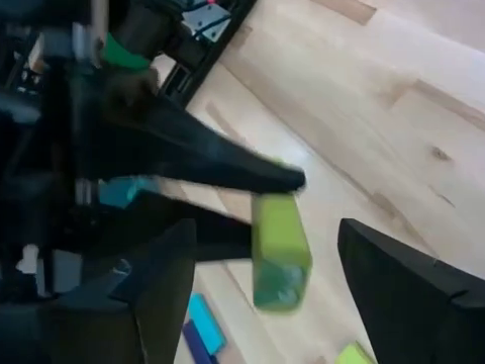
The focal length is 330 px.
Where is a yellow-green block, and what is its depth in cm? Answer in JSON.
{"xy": [282, 259], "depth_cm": 9.3}
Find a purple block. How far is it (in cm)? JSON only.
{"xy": [192, 340], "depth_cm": 42.6}
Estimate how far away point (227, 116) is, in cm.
49.9
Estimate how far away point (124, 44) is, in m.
0.45
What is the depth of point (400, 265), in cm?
7.4
